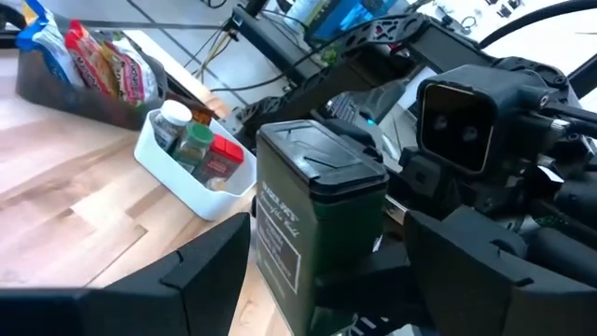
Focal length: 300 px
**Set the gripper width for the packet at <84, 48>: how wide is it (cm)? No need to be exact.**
4 centimeters

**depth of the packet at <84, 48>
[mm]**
437 millimeters

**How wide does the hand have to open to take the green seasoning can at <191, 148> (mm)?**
42 millimeters

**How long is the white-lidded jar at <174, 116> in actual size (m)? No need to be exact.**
0.07 meters

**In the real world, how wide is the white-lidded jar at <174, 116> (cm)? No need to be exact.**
4 centimeters

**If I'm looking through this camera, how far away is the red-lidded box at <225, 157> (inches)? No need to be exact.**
21 inches

